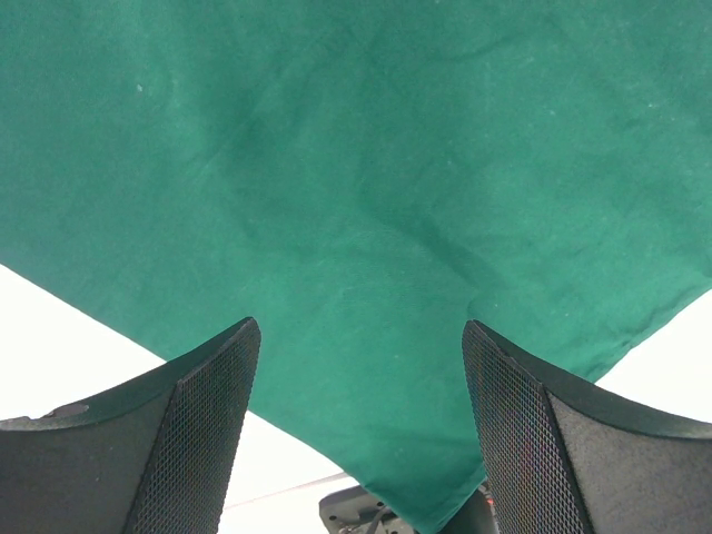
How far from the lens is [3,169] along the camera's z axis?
218 mm

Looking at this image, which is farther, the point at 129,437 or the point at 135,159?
the point at 135,159

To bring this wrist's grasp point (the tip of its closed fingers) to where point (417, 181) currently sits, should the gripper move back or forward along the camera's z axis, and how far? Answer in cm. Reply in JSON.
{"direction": "forward", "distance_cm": 9.3}

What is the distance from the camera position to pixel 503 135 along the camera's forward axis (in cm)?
23.5

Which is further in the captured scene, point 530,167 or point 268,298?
point 268,298

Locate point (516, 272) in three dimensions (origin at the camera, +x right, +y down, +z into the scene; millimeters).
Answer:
(96, 1, 273)

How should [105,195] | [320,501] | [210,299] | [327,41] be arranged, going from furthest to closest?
[320,501] > [210,299] > [105,195] > [327,41]

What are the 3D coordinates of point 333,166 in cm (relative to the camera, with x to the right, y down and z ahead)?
(-1.6, -5.6, 23.3)

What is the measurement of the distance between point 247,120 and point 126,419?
0.601 ft

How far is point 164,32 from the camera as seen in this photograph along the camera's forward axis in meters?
0.199

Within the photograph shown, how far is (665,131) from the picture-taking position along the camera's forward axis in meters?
0.242

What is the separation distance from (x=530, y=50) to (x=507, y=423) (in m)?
0.194

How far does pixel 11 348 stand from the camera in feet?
0.869

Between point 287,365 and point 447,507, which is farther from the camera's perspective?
point 447,507

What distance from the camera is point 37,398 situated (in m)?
0.283

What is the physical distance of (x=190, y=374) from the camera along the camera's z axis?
94mm

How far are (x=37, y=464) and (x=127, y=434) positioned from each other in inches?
0.69

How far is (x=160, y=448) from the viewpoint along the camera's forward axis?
0.251 ft

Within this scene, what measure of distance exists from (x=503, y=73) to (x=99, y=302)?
26.0 cm

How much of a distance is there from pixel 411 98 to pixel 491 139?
0.050 metres

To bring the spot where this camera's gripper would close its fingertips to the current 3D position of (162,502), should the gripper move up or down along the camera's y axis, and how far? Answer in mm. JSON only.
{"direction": "down", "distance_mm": 21}

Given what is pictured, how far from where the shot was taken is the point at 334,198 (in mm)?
241

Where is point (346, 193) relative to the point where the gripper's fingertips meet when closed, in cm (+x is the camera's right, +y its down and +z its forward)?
(-0.8, -6.3, 9.2)

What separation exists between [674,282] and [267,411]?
0.290 metres

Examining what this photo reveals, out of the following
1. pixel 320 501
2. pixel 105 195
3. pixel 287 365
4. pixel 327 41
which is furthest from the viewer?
pixel 320 501

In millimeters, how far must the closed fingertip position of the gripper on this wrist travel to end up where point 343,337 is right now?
136

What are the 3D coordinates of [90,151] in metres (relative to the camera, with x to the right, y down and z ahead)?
(-0.139, -0.060, 0.218)
